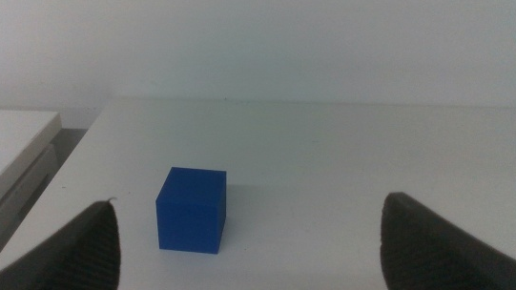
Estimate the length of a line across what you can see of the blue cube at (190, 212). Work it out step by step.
Real span ≈ 7.0 cm
Edge pixels: (187, 251), (194, 169)
Span in pixels = √((194 − 187)² + (251 − 169)²) = 82 px
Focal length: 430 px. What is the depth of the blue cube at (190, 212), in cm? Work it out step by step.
Depth = focal length × real span / span in pixels = 430 × 7.0 / 82 = 36.7 cm
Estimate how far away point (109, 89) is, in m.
0.650
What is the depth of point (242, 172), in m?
0.477
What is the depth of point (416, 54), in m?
0.605
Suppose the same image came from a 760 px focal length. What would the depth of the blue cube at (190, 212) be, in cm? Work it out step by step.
Depth = focal length × real span / span in pixels = 760 × 7.0 / 82 = 64.9 cm
